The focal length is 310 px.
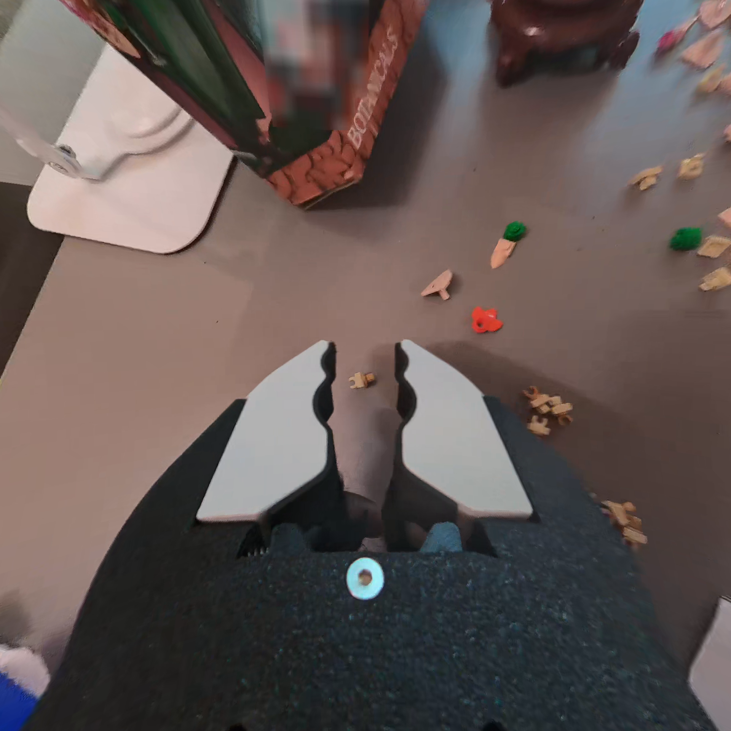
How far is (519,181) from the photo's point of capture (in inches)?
6.92

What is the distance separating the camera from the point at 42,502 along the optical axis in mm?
190

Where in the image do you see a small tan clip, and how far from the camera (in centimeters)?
[362, 380], 16.1 centimeters

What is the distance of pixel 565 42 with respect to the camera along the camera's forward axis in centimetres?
16.4

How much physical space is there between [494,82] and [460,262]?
0.408 ft

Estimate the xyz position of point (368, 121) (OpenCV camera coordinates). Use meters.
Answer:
(0.002, -0.122, 0.153)

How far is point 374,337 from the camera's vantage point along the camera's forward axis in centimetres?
17.3

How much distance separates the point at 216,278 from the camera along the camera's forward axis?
0.659 feet

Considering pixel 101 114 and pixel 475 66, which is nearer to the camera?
pixel 475 66

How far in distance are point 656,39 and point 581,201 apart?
0.113 metres

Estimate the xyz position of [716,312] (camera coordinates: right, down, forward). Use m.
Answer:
(0.164, -0.025, 0.144)

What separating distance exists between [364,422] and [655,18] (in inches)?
11.49

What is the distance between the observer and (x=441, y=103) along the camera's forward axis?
197 mm

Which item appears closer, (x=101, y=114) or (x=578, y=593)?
(x=578, y=593)

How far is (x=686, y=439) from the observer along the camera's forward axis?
135 mm

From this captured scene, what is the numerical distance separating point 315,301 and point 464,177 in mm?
116

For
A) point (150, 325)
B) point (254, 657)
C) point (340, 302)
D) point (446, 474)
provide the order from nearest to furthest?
point (254, 657)
point (446, 474)
point (340, 302)
point (150, 325)

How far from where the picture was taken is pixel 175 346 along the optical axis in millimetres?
196
